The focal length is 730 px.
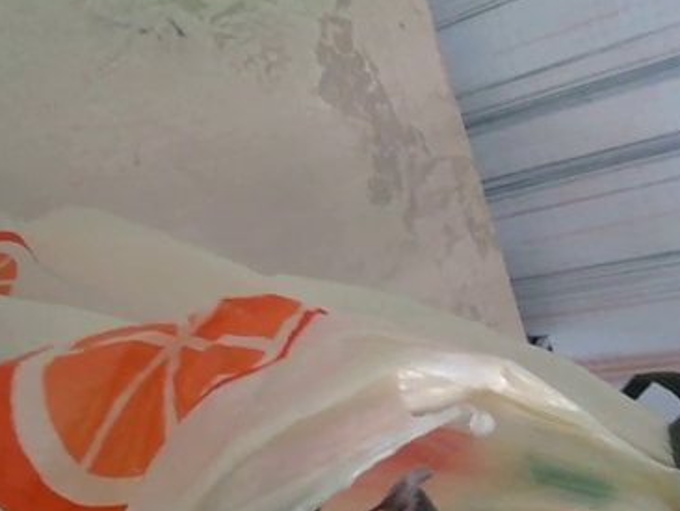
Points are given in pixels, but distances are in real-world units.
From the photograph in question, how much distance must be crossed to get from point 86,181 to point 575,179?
0.55m

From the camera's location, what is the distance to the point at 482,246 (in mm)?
699

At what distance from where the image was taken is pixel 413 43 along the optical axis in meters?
0.65

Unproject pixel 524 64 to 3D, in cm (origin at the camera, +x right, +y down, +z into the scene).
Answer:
(18.6, -19.2, 73.1)

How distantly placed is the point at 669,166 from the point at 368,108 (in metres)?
0.33

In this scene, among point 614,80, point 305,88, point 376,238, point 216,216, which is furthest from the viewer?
point 614,80

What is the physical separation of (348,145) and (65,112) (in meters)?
0.24

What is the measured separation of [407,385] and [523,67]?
27.07 inches

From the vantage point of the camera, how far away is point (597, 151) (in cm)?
72.3

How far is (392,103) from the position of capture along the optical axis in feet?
1.96

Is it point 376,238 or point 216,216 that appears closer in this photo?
point 216,216

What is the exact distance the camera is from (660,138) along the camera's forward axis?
69.3 cm

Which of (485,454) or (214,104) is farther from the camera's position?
(214,104)

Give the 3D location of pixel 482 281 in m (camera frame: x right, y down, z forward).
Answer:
(0.134, 0.025, 0.685)

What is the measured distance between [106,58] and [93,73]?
0.043 ft

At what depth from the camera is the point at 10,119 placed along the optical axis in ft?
1.00

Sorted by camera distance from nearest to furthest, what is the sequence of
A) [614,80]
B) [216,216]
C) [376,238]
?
[216,216] < [376,238] < [614,80]

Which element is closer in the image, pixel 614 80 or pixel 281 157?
pixel 281 157

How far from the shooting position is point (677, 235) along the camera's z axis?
71.2 centimetres

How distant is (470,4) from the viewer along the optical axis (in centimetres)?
73.7

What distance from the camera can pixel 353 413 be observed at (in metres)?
0.10

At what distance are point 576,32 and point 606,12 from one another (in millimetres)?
32

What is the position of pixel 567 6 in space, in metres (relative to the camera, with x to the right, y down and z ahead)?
(0.218, -0.238, 0.695)
